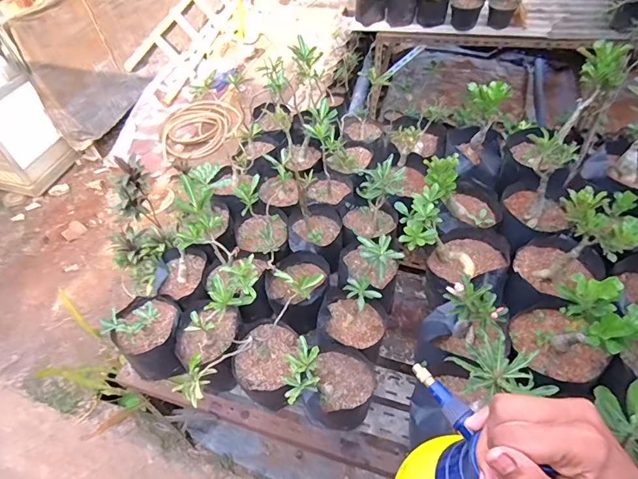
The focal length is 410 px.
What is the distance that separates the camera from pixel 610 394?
1.707 ft

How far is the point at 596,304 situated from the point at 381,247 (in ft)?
1.25

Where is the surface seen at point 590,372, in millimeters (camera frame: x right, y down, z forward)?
(530, 260, 795)

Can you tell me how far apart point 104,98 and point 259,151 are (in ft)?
5.41

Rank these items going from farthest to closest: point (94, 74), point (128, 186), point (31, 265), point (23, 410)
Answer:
1. point (94, 74)
2. point (31, 265)
3. point (23, 410)
4. point (128, 186)

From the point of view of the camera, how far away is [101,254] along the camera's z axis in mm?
2038

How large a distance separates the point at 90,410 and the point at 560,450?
5.515ft

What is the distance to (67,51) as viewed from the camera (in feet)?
7.13

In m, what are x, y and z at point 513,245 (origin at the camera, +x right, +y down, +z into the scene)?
(0.482, 0.014, 1.009)

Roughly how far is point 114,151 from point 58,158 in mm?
343

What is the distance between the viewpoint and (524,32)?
1.97m

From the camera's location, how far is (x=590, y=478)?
0.23 m

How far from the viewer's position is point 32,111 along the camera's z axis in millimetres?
2201

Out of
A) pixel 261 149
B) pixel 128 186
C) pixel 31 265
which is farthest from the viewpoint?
pixel 31 265

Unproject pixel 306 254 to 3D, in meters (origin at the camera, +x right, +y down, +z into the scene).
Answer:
(-0.033, 0.040, 1.066)

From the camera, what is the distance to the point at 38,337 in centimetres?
175.0

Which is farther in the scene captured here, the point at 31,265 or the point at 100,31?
the point at 100,31

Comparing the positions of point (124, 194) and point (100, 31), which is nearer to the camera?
point (124, 194)

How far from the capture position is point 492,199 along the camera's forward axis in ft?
3.73

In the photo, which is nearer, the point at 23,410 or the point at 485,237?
the point at 485,237

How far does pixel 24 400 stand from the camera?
5.007 feet

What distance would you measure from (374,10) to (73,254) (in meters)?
1.95

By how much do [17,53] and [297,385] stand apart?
2243 mm
